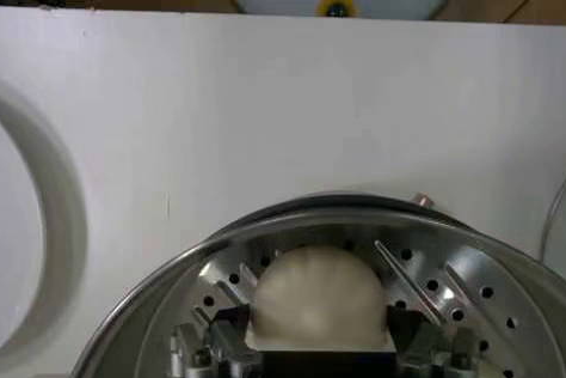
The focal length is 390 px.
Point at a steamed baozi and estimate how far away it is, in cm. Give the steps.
Pixel: (317, 296)
Endpoints: (252, 299), (386, 299)
Span in pixels = 386 - 252 = 134 px
Actual span ≈ 8.1 cm
Distance from the camera = focal length · actual span / span in pixels = 390 · 8.1 / 134 = 23.6 cm
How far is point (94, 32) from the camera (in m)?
0.38
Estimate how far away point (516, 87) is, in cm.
36.1
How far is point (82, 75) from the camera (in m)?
0.39
